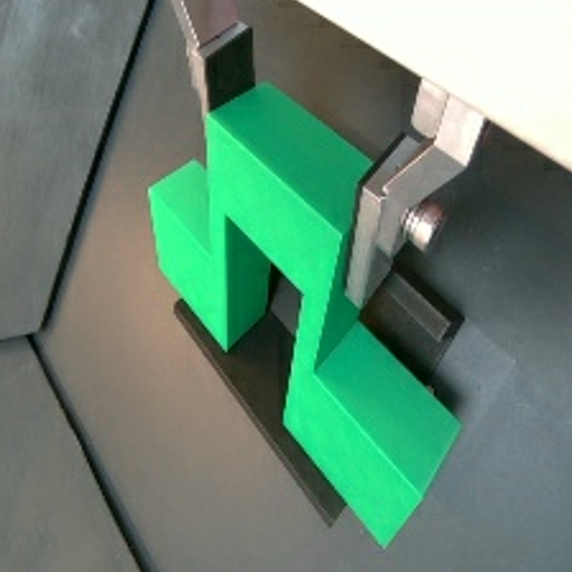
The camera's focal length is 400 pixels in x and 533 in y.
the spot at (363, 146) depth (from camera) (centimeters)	21.0
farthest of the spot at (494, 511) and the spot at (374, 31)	spot at (494, 511)
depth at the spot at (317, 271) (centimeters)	13.2
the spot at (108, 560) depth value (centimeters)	27.7
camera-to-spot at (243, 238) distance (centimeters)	17.7
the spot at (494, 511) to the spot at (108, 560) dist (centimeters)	25.1
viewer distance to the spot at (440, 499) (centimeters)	18.7
